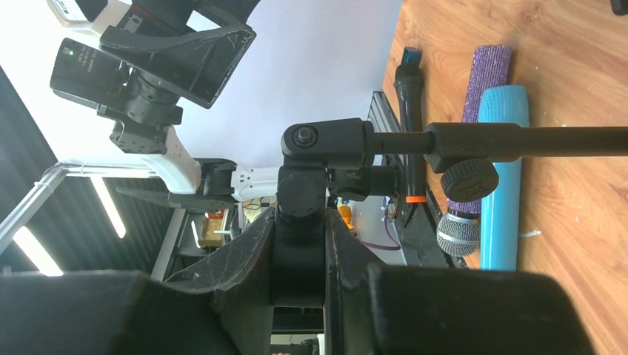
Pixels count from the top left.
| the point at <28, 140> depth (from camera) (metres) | 2.61 |
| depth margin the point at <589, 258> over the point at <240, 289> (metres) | 0.17 |
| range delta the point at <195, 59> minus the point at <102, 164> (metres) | -0.71 |
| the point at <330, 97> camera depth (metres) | 0.86 |
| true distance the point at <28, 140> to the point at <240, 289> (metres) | 3.45 |
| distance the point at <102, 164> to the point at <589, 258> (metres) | 1.14 |
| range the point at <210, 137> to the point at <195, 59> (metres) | 0.69 |
